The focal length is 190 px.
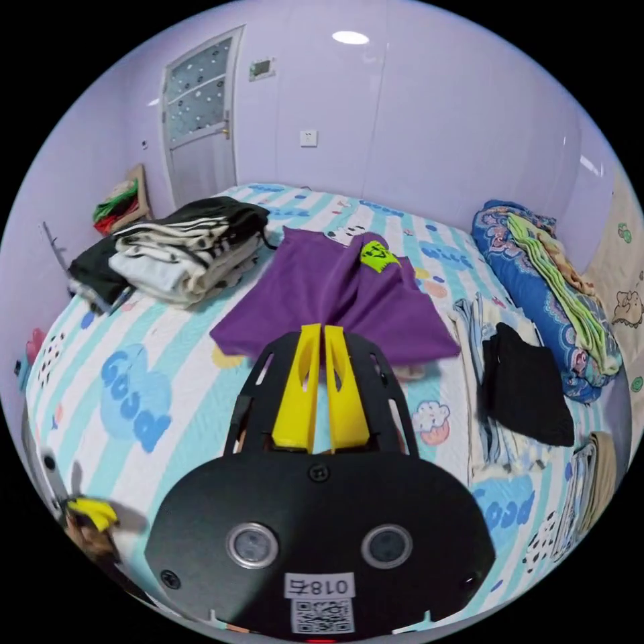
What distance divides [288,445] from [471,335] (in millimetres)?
387

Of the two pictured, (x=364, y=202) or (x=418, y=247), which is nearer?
(x=418, y=247)

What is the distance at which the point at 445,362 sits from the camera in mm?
300

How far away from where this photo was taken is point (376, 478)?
0.043 m

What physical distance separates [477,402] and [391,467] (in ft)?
1.005

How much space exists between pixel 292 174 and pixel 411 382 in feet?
4.013

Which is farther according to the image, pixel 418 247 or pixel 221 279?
pixel 418 247

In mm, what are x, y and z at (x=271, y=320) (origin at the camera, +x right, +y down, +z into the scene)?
(-74, -11, 255)

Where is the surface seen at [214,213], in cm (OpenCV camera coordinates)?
(-21.5, -22.2, 29.0)

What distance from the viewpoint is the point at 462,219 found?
2.505ft

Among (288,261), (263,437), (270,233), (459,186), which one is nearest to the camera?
(263,437)

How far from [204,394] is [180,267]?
0.223 m

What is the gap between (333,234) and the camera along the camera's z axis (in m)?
0.563

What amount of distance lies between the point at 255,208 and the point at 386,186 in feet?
2.648

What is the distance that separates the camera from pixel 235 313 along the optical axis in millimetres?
261

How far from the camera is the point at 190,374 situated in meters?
0.250

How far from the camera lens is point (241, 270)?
40.3 centimetres

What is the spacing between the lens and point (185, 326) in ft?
0.989

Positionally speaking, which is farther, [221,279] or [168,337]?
[221,279]

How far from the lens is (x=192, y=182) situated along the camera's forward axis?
3.448 feet

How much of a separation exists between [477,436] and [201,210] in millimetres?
668

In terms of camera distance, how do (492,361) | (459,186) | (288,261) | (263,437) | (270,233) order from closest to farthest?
(263,437)
(492,361)
(288,261)
(270,233)
(459,186)

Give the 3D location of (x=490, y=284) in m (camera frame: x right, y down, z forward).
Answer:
(0.599, -0.157, 0.513)
